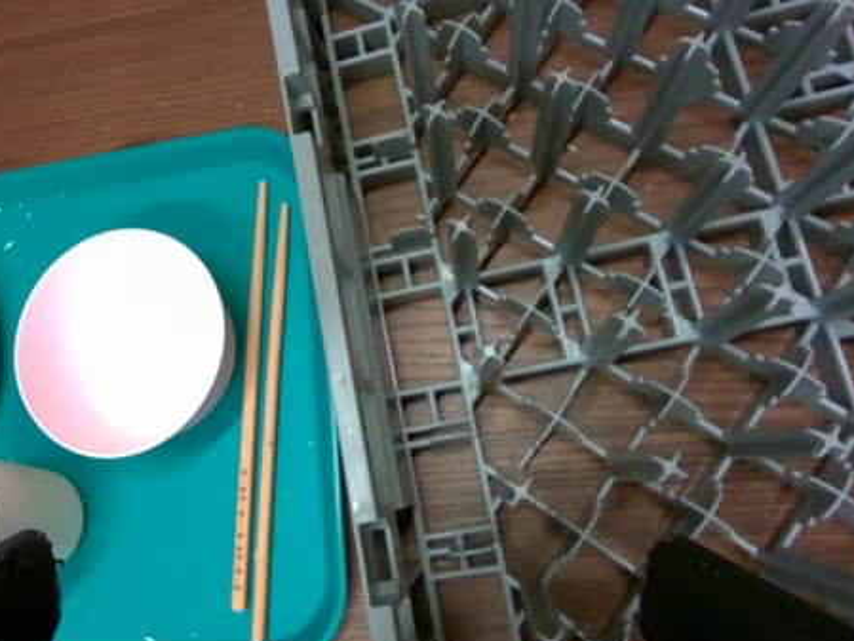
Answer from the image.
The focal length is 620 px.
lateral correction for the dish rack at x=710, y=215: right
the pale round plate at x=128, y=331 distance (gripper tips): 30 cm
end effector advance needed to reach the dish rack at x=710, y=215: 20 cm
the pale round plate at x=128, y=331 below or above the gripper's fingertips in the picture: above
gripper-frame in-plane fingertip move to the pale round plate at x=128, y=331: 13 cm to the left, 7 cm down
